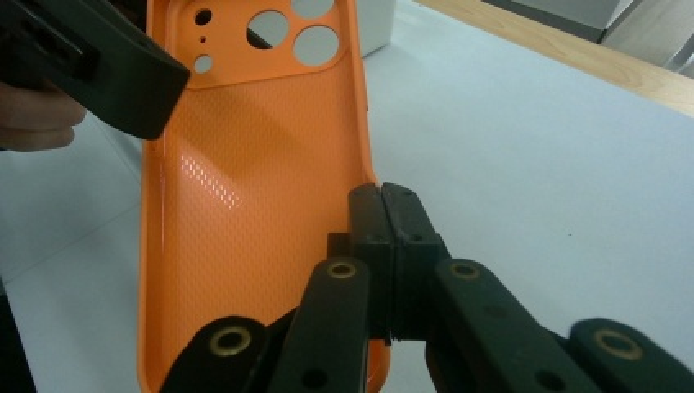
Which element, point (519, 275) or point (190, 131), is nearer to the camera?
point (190, 131)

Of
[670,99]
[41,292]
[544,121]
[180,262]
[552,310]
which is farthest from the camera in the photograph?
[670,99]

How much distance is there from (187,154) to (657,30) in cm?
178.4

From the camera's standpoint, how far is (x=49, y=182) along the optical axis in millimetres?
299

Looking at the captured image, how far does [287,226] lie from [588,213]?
24.5 centimetres

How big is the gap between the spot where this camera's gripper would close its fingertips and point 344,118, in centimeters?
3.4

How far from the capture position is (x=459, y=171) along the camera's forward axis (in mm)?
287

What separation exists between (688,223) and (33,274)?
462mm

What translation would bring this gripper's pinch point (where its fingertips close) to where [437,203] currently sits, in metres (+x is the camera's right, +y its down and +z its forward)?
(0.060, -0.001, 0.156)

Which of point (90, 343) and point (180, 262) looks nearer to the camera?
point (180, 262)

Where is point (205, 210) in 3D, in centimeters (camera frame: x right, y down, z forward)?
(-4.4, 0.5, 11.2)

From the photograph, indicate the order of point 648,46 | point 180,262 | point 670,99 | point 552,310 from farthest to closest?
point 648,46 > point 670,99 > point 552,310 > point 180,262

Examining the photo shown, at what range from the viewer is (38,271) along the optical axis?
25.0cm

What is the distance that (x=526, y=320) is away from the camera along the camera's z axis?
0.057 metres

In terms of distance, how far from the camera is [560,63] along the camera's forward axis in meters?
0.366

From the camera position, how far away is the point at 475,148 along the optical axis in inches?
11.85

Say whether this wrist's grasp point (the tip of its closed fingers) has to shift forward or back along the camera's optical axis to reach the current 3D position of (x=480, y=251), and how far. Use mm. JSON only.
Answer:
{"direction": "forward", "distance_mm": 131}

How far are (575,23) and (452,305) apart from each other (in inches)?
77.29

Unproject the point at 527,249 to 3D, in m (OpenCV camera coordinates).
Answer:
(0.124, 0.037, 0.243)

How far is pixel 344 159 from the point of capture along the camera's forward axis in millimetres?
114

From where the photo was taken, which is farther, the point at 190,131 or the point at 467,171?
the point at 467,171

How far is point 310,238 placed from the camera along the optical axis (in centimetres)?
10.8

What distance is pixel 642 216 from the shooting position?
0.254 metres

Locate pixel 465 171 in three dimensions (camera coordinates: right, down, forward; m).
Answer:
(0.096, -0.020, 0.287)

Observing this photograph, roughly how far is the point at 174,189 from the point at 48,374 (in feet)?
0.613

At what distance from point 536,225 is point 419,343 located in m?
0.122

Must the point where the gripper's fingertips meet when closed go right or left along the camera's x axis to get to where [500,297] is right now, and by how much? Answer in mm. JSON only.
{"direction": "right", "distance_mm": 18}
